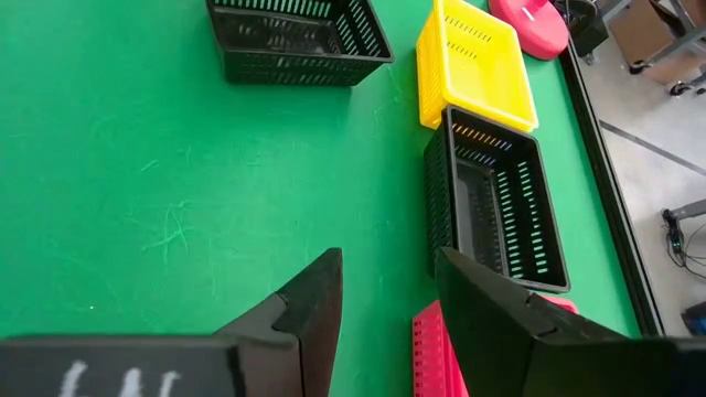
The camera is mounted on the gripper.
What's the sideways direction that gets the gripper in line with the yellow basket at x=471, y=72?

right

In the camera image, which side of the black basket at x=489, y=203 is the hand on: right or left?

left

